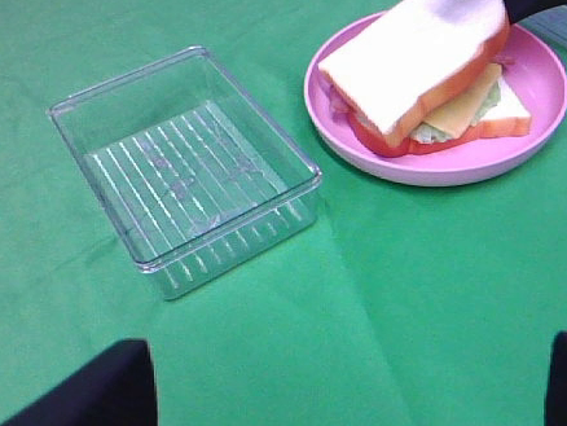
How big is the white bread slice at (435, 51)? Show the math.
True size ~ 13.3 cm
Edges: (356, 110), (501, 2)
Apparent size = sqrt((501 - 356)**2 + (110 - 2)**2) = 181 px
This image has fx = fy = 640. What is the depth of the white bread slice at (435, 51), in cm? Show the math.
Depth = focal length * true size / apparent size = 640 * 13.3 / 181 = 47.0 cm
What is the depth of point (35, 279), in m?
0.45
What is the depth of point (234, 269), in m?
0.44
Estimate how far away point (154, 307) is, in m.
0.42
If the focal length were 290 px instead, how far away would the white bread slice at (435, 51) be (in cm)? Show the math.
Depth = focal length * true size / apparent size = 290 * 13.3 / 181 = 21.3 cm
